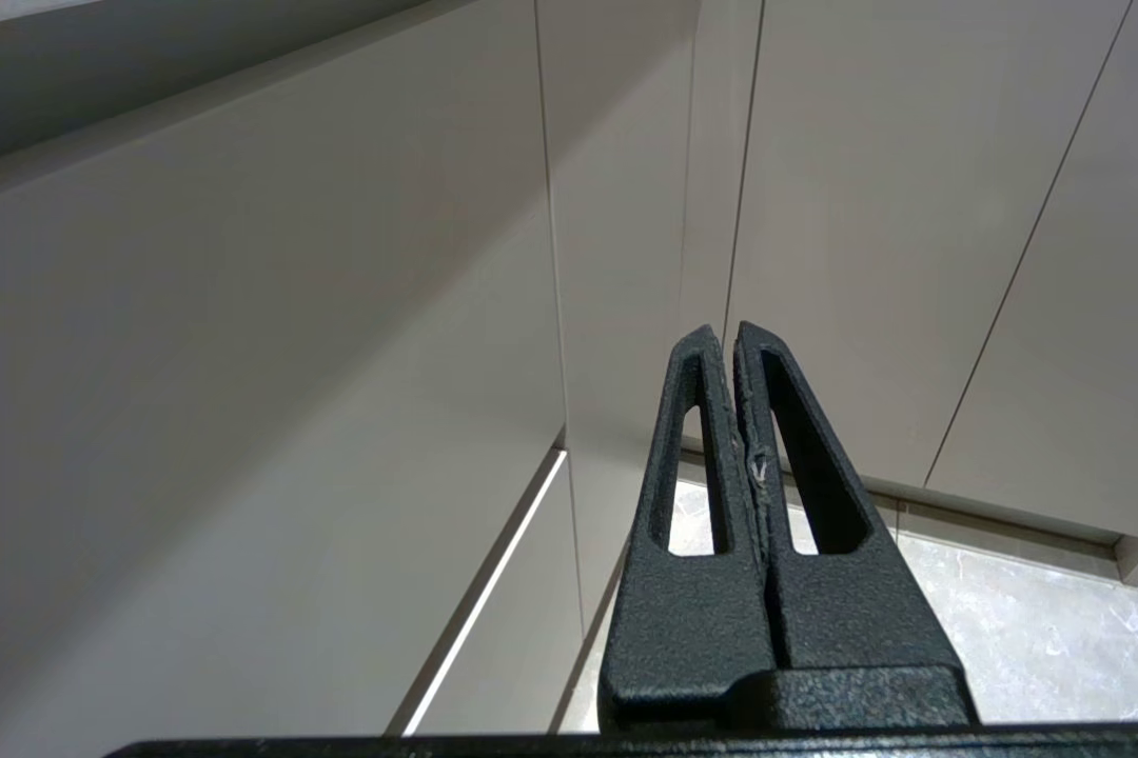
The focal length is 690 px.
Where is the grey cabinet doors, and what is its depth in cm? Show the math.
Position in the image: (891, 231)
Endpoints: (750, 133), (1023, 249)
Size in the image = sqrt((1023 - 750)**2 + (249 - 133)**2) = 297 px
Actual size ~ 32.0 cm
Distance = focal length * actual size / size in the image = 690 * 32.0 / 297 = 74.3 cm
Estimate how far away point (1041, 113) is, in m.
0.649
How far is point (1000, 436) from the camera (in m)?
0.896
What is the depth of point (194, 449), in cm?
20.8
